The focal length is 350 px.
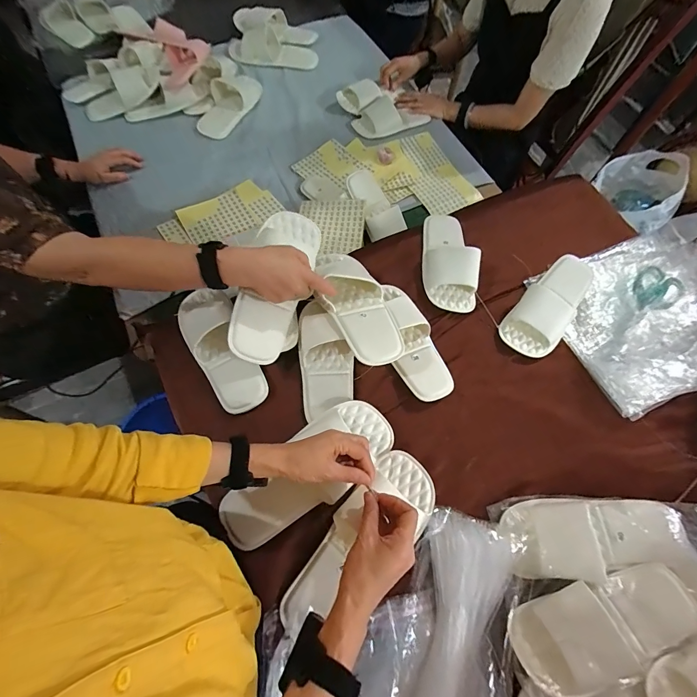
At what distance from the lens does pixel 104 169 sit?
2.691 feet

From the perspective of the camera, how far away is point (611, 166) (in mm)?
1028

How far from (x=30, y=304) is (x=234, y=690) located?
76.0cm

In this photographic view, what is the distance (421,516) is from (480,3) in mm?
1301

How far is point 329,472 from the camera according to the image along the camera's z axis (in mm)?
434

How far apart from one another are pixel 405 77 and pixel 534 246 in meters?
0.700

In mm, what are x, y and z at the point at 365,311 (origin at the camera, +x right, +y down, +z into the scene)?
(29, -62, 594)

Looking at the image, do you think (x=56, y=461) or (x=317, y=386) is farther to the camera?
(x=317, y=386)

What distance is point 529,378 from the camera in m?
0.621

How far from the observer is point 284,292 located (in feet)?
1.764

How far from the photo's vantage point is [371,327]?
57.4 cm

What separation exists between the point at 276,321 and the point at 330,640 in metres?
0.422

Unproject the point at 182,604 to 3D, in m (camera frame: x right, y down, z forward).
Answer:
(-0.134, 0.207, 0.284)

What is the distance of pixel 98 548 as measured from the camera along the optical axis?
0.261m

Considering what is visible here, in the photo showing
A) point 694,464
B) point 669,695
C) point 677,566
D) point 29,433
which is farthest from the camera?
point 694,464

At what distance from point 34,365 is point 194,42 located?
0.902 metres

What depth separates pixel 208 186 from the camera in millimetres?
977

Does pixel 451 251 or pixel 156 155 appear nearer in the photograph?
pixel 451 251

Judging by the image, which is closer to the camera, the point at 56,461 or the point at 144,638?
the point at 144,638

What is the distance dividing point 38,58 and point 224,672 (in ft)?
5.078

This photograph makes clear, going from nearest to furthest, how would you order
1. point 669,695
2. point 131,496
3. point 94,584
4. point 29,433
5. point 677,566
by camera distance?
point 94,584 → point 29,433 → point 131,496 → point 669,695 → point 677,566

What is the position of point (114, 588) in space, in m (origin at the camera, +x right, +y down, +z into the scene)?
(-0.163, 0.167, 0.246)

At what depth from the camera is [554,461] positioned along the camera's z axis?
1.849ft
